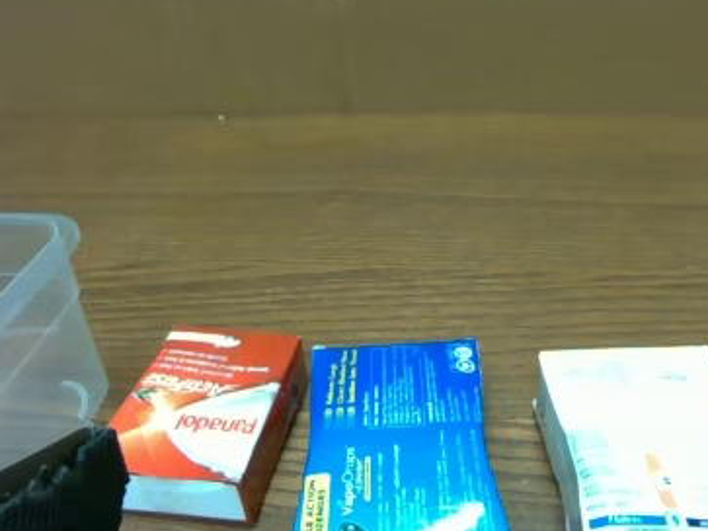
> Tell me the distance from the viewpoint to the spot at (246,518). (Unit: inches) Format: JSON
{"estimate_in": 11.0}
> which is deeper the spot at (100,414) or the spot at (69,471)
Format: JSON
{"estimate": "spot at (100,414)"}
> the depth at the spot at (311,311) (inches)? Format: JSON
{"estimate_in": 15.4}
> how far is the spot at (311,311) from the spot at (69,471) in real life
(Unit: inches) Format: JSON
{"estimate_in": 12.0}
